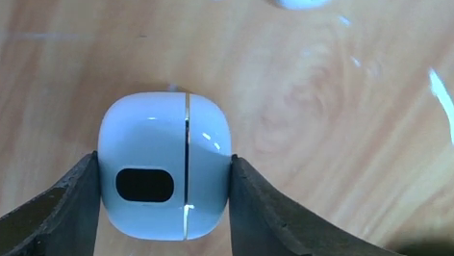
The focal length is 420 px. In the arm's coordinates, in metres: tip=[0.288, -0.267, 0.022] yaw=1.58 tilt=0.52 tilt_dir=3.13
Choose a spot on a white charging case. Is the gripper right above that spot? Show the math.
White charging case: pixel (163, 141)
Going straight down, the gripper lands at: (166, 163)
Offset right in the image ≈ 0.000 m
Offset up in the image ≈ 0.014 m
Image right, in the arm's axes = (cos(yaw), sin(yaw)) = (cos(1.58), sin(1.58)) = (-0.009, 1.000)
Image up, in the arm's axes = (-sin(yaw), cos(yaw)) = (-1.000, -0.009)
Move = offset right * image right + offset up * image up = 0.000 * (-0.009, 1.000) + 0.014 * (-1.000, -0.009) = (-0.014, 0.000) m
New position = tip + move = (0.288, -0.267) + (-0.014, 0.000) = (0.274, -0.267) m
Distance to move = sqrt((-0.014)^2 + 0.000^2) = 0.014 m
Lined up (within 0.02 m)? 0.014 < 0.02, so yes
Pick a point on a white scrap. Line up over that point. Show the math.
White scrap: pixel (439, 87)
Going straight down, the gripper lands at: (166, 163)
Offset right in the image ≈ 0.103 m
Offset up in the image ≈ 0.024 m
Image right, in the arm's axes = (cos(yaw), sin(yaw)) = (cos(1.58), sin(1.58)) = (-0.009, 1.000)
Image up, in the arm's axes = (-sin(yaw), cos(yaw)) = (-1.000, -0.009)
Move = offset right * image right + offset up * image up = 0.103 * (-0.009, 1.000) + 0.024 * (-1.000, -0.009) = (-0.025, 0.103) m
New position = tip + move = (0.288, -0.267) + (-0.025, 0.103) = (0.263, -0.164) m
Distance to move = sqrt((-0.025)^2 + 0.103^2) = 0.106 m
Lined up already (within 0.02 m)? 0.106 >= 0.02, so no
